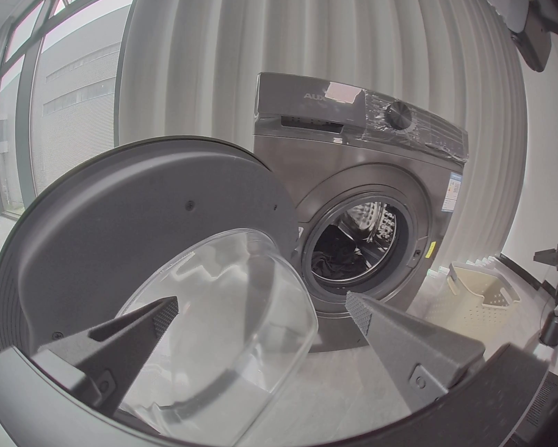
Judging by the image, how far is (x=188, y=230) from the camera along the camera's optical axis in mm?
123

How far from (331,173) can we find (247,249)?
24.8cm

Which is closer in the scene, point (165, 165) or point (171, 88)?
point (165, 165)

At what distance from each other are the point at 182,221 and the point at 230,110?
73.5 centimetres

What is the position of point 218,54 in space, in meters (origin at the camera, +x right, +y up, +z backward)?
(-0.222, 0.669, -0.499)

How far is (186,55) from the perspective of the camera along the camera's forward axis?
19.38 inches

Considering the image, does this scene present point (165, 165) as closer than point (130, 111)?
Yes

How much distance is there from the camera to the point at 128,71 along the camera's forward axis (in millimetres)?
454

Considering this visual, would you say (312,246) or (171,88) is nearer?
(312,246)

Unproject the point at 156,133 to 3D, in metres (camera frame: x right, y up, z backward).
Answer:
(-0.531, 0.391, -0.617)

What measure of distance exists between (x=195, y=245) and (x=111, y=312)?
0.262 ft

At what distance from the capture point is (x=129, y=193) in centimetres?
7.9

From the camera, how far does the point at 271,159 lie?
0.326 meters

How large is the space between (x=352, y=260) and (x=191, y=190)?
0.652m

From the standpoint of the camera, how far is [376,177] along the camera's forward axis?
36.2 centimetres

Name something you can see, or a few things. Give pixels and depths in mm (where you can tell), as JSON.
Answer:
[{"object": "drum", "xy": [351, 247], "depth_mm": 700}, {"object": "window", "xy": [64, 94]}]

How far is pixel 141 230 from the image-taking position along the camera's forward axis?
0.091 meters

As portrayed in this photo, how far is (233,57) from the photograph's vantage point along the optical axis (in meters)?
0.535
